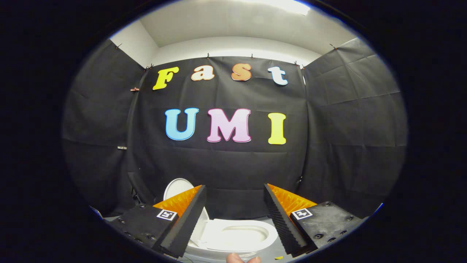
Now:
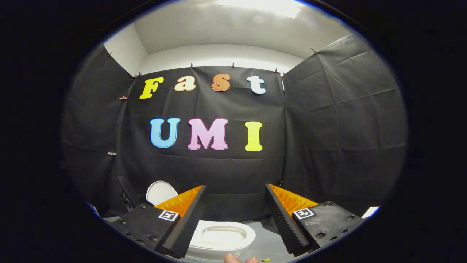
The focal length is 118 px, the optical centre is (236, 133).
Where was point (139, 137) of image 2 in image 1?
[153, 130]
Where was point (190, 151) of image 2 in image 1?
[209, 143]
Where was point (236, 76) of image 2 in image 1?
[257, 66]
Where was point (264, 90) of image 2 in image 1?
[286, 81]
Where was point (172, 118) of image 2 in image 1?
[190, 108]
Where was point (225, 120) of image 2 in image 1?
[248, 111]
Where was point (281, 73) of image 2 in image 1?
[300, 66]
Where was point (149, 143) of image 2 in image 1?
[164, 135]
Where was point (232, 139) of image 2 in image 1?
[255, 131]
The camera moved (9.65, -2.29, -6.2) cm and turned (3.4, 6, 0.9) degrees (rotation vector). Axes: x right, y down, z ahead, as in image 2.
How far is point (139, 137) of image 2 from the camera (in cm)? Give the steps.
Match in image 1: (153, 130)
Lens distortion: too large to triangulate
Depth ~ 92.0 cm
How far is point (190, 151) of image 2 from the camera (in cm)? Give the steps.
Match in image 1: (209, 143)
Lens distortion: small
Corrected for the turn = (209, 143) rotated by (-3.4, -6, -0.9) degrees = (196, 151)
Parallax in x = 196 - 190 = 6 px, too small to triangulate
Depth ~ 99.8 cm
